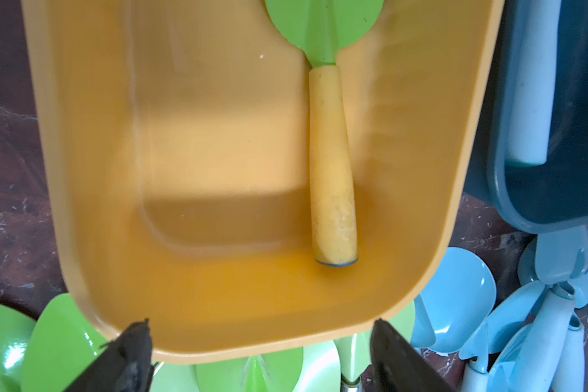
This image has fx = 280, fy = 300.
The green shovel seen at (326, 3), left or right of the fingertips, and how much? 3.5 cm to the right, approximately.
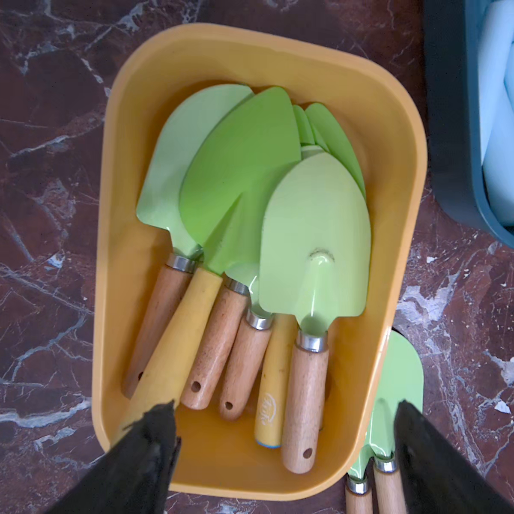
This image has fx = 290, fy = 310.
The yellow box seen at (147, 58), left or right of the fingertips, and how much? 6.5 cm to the left, approximately.
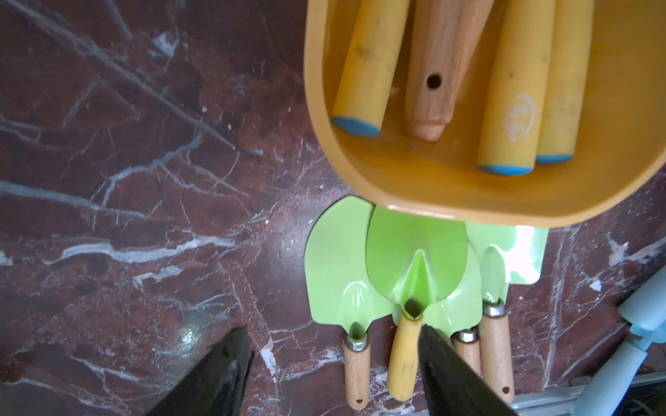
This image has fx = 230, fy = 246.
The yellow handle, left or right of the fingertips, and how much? 6.0 cm to the right, approximately.
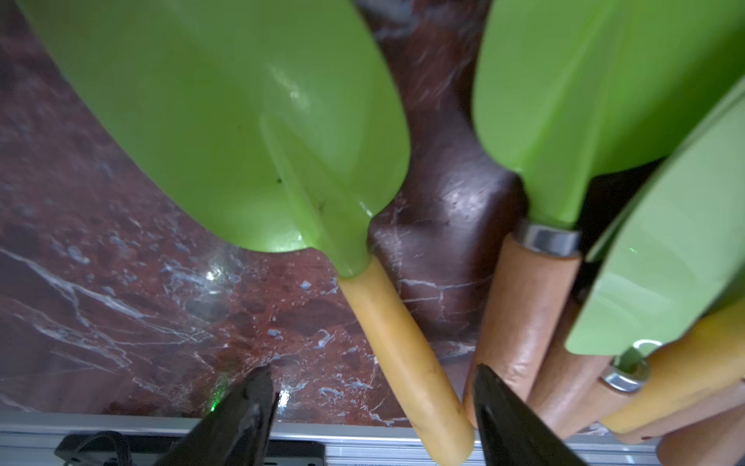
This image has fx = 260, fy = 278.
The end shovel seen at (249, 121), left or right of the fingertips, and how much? 3.4 cm to the left, approximately.
